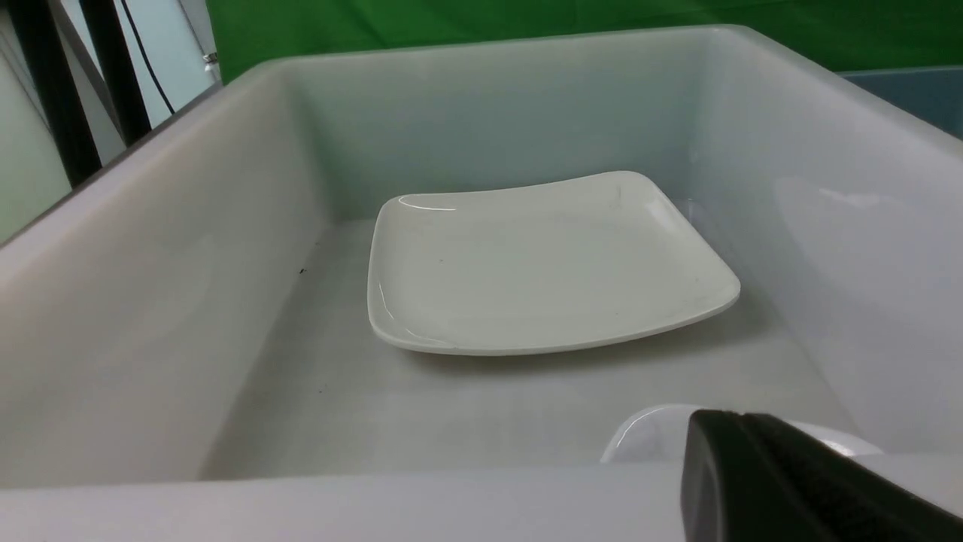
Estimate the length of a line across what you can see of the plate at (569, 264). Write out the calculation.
Actual size ≈ 23.2 cm
Edge pixels: (368, 286), (710, 247)
Apparent size = √((710 - 368)² + (286 - 247)²) = 344 px
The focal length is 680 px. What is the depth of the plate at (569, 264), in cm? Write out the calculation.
Distance from the camera = focal length · actual size / apparent size = 680 · 23.2 / 344 = 45.9 cm
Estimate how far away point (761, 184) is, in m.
0.445
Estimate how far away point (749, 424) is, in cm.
10.7
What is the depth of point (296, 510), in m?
0.140
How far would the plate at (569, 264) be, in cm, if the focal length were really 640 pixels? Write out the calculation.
Distance from the camera = focal length · actual size / apparent size = 640 · 23.2 / 344 = 43.2 cm
